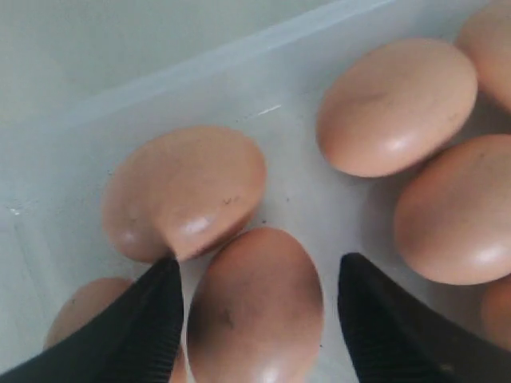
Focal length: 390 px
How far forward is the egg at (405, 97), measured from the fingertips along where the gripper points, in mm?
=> 27 millimetres.
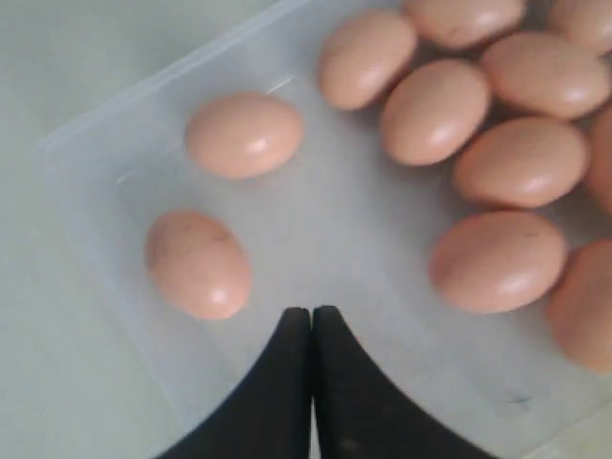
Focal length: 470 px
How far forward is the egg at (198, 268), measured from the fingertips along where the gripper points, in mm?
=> 83 millimetres.
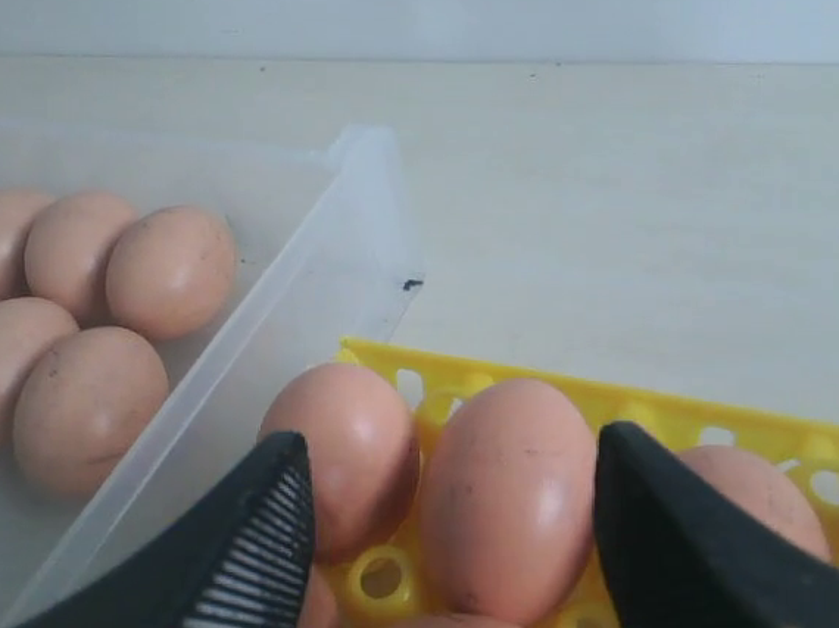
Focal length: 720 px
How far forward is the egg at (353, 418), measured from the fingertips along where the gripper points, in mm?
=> 48 millimetres.
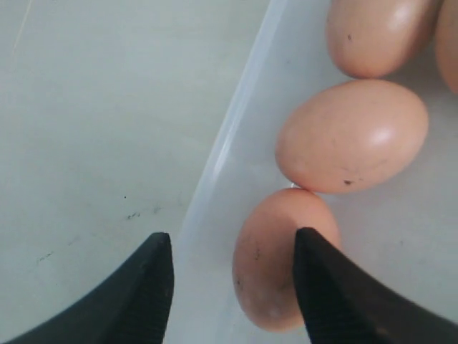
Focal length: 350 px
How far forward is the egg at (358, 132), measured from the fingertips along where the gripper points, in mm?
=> 13 millimetres.
